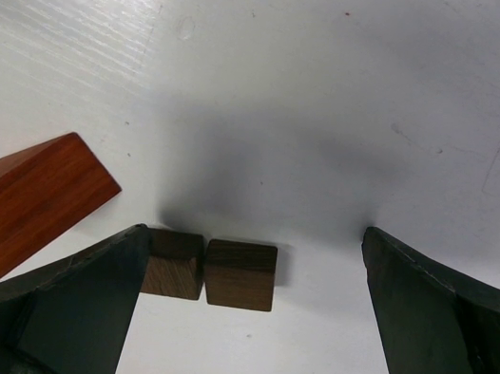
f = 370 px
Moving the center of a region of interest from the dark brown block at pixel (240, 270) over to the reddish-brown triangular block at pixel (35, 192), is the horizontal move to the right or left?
Left.
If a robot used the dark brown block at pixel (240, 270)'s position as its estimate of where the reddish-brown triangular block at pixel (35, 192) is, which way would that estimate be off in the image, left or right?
Right.
